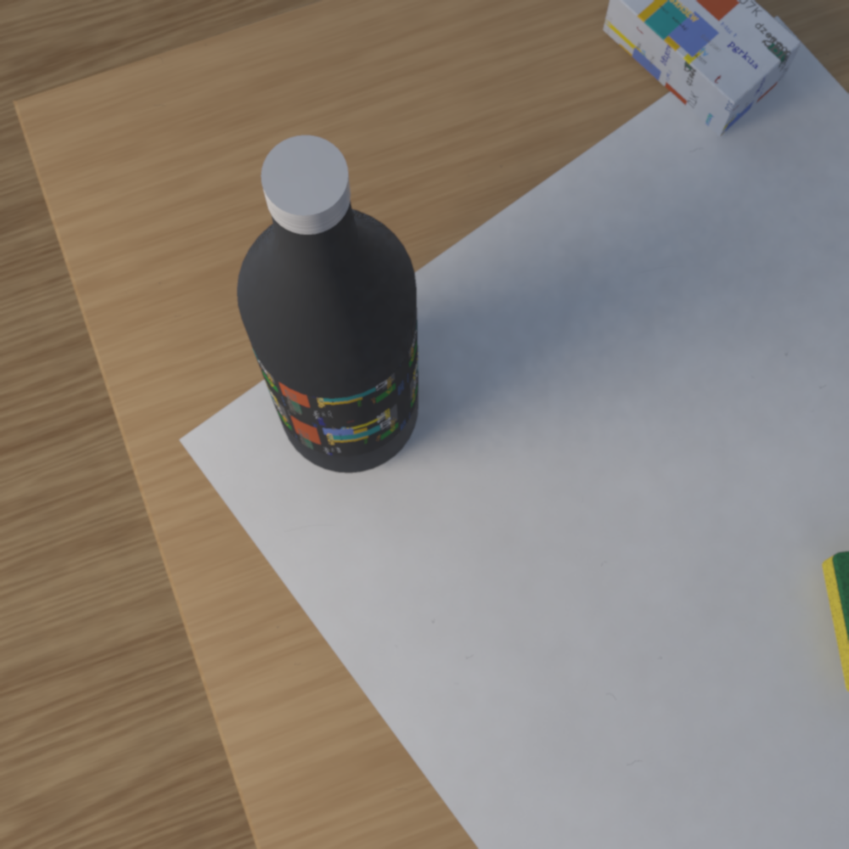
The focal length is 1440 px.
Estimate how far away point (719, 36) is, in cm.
80.0
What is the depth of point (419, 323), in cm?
80.2
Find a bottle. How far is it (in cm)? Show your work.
Position in the image: (331, 313)
Endpoints: (239, 306), (416, 301)
Size in the image = sqrt((416 - 239)^2 + (306 - 301)^2) = 177 px
Physical size ≈ 7.4 cm
Depth = focal length * physical size / size in the image = 1440 * 7.4 / 177 = 60.2 cm
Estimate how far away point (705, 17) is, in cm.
80.3
